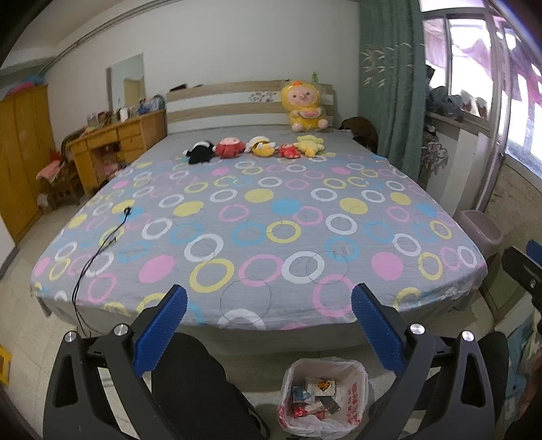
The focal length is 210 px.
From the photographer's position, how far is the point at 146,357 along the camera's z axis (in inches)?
2.53

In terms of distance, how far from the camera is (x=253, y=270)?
480 millimetres

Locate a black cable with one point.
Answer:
(96,254)

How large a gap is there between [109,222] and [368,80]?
7.710 ft

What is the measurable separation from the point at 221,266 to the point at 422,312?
56.1 centimetres

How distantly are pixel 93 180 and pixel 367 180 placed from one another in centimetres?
263.9

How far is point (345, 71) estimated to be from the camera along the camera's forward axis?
5.387 feet

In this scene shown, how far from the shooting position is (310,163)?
1080 mm

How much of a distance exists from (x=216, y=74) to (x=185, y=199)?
176.3cm

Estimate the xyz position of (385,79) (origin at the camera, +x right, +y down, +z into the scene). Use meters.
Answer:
(0.956, -1.214, 1.174)

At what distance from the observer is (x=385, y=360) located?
6.8 centimetres

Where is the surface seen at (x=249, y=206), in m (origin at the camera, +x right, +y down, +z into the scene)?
(-0.068, -0.073, 0.718)

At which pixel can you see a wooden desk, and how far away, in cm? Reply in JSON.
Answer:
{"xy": [110, 138], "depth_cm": 149.8}

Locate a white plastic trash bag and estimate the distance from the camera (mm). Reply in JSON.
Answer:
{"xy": [352, 393], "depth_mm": 443}

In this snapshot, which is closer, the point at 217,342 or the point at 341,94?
the point at 217,342

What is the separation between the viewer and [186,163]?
113.2cm

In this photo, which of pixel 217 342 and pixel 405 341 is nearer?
pixel 405 341

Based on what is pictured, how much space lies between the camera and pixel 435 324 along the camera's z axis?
70.9 cm

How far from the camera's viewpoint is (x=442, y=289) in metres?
0.408

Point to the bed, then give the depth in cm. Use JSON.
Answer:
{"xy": [264, 217], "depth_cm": 66.5}

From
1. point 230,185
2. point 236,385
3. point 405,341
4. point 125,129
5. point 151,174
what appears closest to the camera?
point 405,341
